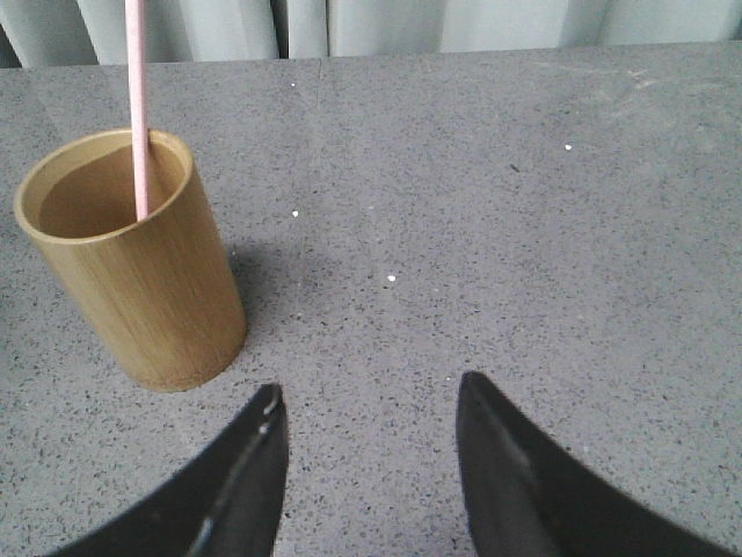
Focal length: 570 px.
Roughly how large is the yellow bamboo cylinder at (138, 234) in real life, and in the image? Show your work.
Actual size ≈ 14.6 cm
Edges: (72, 141), (229, 362)
Size in pixels = √((229 - 72)² + (362 - 141)²) = 271 px
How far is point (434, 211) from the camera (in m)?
0.430
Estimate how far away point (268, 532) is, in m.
0.092
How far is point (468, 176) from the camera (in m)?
0.456
